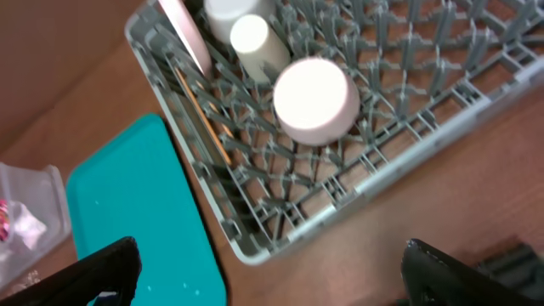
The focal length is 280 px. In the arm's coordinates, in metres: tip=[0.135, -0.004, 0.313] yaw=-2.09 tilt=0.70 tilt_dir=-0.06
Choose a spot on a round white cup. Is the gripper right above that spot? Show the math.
Round white cup: at (314, 98)
Spot straight below the gripper: (351, 217)
Gap right in the picture ≈ -0.029 m
Gap up in the picture ≈ 0.150 m
Picture right, in the arm's axes = (cos(yaw), sin(yaw)) = (cos(-2.09), sin(-2.09)) = (-0.496, -0.868)
Picture up, in the arm's axes = (-sin(yaw), cos(yaw)) = (0.868, -0.496)
Move = gap right · picture right + gap up · picture up = -0.029 · (-0.496, -0.868) + 0.150 · (0.868, -0.496) = (0.145, -0.049) m
New position = tip + move = (0.135, -0.004) + (0.145, -0.049) = (0.280, -0.053) m
Length of the move = √(0.145² + (-0.049)²) = 0.153 m
Lined up (within 0.02 m)? 0.153 ≥ 0.02, so no
